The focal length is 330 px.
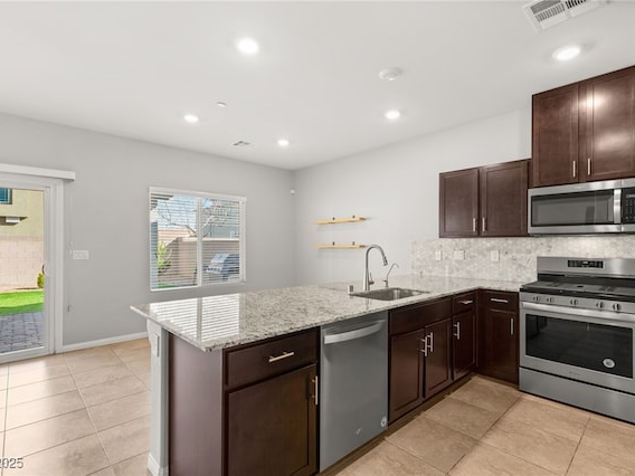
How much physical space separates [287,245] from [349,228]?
1.52 metres

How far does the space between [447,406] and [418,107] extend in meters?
2.91

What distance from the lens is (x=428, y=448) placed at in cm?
218

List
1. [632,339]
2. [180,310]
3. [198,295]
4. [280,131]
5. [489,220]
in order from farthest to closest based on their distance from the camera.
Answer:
[198,295], [280,131], [489,220], [632,339], [180,310]

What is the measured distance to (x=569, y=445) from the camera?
221 cm

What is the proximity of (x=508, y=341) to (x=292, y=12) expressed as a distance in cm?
325

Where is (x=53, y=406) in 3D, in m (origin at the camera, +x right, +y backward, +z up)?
(-2.19, -2.75, -1.40)

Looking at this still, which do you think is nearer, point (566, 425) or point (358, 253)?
point (566, 425)

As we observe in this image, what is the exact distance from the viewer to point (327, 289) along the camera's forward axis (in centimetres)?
287

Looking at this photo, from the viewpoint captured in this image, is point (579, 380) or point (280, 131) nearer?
point (579, 380)

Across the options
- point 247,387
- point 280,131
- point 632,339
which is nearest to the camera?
point 247,387

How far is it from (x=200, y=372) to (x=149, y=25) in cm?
223

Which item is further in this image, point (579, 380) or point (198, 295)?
point (198, 295)

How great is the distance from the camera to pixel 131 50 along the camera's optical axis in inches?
98.5

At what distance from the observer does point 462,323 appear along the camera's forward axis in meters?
3.07

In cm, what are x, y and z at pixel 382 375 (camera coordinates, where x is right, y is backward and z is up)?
(44, -221, -92)

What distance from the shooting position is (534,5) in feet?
6.61

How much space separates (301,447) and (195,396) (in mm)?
618

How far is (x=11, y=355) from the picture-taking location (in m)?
3.79

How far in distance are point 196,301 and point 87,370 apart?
2.14 meters

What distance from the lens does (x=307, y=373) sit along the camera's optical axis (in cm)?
177

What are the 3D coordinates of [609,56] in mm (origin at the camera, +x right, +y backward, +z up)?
(2259, -2564, 1403)

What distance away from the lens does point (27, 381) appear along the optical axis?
324 cm
